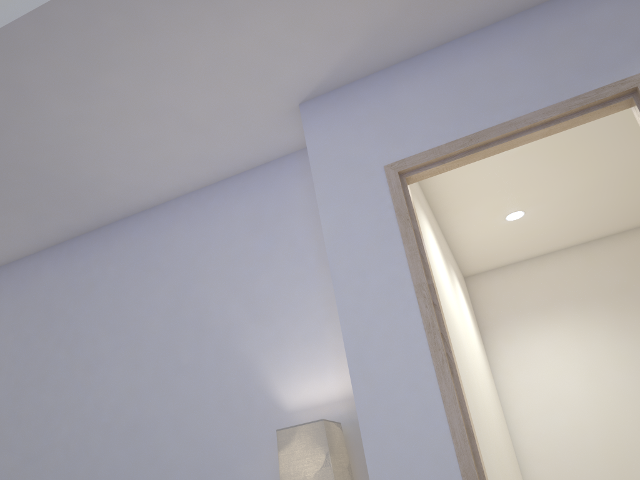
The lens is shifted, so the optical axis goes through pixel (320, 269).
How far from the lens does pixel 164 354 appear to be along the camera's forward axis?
2.62 meters

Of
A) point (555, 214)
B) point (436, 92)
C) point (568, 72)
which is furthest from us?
point (555, 214)

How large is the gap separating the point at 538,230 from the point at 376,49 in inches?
95.6

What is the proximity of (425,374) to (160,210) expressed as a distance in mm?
1739

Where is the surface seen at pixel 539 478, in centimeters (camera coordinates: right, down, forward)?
(161, 153, 406)

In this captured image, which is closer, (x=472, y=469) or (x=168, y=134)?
(x=472, y=469)

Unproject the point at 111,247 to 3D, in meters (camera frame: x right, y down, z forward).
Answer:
(-1.12, -0.12, 2.97)

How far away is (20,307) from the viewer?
3083mm

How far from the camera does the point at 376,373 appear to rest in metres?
1.89

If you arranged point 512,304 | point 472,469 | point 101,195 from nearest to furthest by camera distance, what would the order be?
point 472,469 < point 101,195 < point 512,304

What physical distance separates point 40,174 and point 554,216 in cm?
324

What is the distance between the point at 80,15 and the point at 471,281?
12.1 ft

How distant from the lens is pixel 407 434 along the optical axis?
5.87 ft

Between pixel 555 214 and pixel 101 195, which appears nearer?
pixel 101 195

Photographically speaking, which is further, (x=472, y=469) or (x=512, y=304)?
(x=512, y=304)

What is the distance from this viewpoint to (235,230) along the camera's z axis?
2.69m

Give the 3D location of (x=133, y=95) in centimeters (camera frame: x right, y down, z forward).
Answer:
(-74, -69, 220)

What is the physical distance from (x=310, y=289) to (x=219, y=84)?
93 centimetres

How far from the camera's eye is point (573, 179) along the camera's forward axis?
3.44 m

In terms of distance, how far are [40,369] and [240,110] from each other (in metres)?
1.72

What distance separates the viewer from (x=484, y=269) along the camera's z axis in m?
4.63

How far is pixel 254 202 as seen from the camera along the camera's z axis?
2.70 metres

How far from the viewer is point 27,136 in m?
2.31
